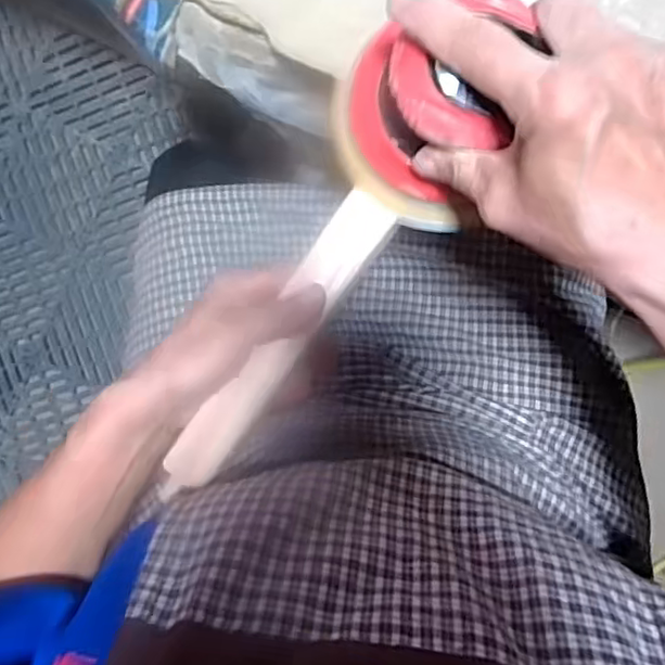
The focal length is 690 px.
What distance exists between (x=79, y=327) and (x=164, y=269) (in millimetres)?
707

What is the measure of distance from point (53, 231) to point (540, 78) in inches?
44.60

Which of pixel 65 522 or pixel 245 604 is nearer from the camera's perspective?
pixel 245 604

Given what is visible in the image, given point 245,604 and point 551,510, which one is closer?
point 245,604

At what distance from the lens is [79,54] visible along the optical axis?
1.172m

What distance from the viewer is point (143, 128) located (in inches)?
46.65

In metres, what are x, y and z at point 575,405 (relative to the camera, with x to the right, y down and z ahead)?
(0.177, 0.053, 0.519)

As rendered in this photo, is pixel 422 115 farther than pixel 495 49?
Yes

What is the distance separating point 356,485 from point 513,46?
0.675 feet

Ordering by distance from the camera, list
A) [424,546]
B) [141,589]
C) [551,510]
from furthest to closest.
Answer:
1. [551,510]
2. [424,546]
3. [141,589]

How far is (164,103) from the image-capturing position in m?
1.183

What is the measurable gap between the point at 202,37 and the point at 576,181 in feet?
0.961

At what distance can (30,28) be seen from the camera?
1183 millimetres

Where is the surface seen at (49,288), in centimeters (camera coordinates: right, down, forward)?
(-51.9, -8.1, 123.0)

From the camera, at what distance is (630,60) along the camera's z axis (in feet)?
0.820

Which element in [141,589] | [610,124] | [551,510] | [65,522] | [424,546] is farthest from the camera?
[551,510]

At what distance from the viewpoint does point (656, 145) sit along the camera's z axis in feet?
0.838

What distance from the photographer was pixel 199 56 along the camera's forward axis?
463mm

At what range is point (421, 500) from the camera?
0.341 meters

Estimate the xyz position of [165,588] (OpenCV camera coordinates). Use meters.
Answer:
(-0.070, 0.107, 0.282)

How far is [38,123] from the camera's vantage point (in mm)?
1198

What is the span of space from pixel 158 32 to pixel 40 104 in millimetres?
879

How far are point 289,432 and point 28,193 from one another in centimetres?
97.7
